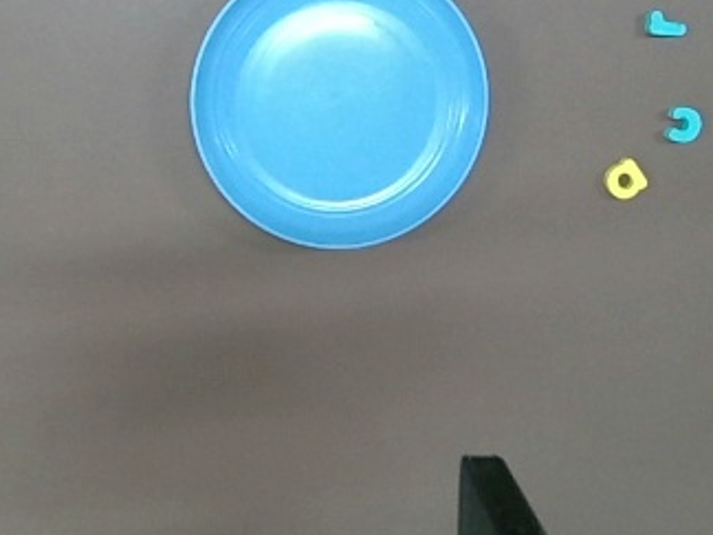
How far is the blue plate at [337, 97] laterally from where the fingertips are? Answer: Right by 6.0cm
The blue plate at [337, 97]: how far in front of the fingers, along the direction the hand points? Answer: Approximately 42.8cm
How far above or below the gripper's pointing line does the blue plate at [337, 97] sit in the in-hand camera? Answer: Up by 6.2cm
